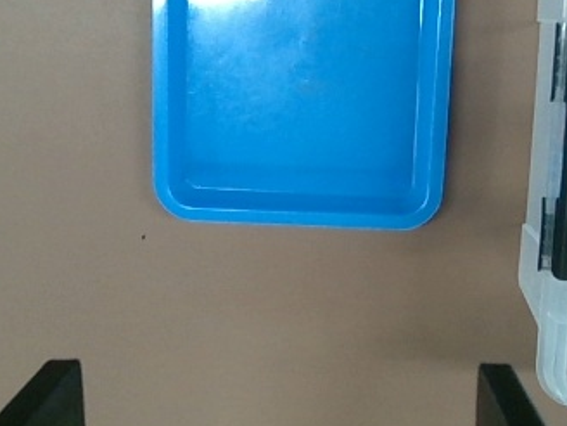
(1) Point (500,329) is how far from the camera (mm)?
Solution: 662
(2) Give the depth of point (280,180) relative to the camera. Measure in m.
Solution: 0.640
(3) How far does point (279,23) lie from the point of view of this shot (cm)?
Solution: 60.1
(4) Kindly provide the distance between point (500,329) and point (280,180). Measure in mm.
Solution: 262
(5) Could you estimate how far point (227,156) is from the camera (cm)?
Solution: 63.7
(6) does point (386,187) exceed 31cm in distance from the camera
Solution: Yes.
